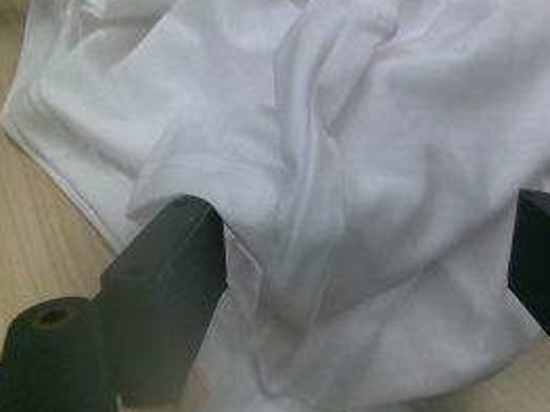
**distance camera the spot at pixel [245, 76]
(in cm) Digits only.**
16.9

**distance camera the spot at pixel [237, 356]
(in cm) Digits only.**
13.3

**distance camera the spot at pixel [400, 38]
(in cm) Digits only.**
13.3

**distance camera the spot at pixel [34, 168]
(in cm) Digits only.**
17.8

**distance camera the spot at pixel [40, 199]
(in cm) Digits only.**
17.0

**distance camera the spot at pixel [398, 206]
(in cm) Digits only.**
9.2

